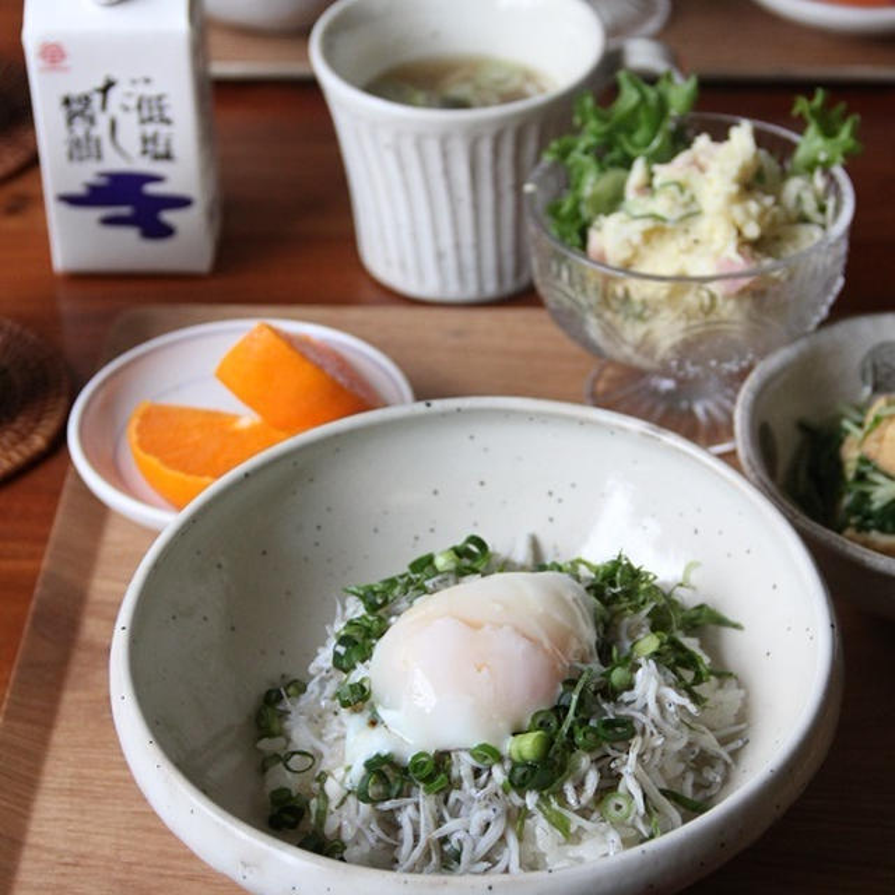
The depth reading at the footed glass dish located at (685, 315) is 64.2 centimeters.
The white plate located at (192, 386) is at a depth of 69.3 centimeters.
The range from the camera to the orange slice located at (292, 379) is 64.0 centimeters.
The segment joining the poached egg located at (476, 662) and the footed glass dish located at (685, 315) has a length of 16.4 centimeters.
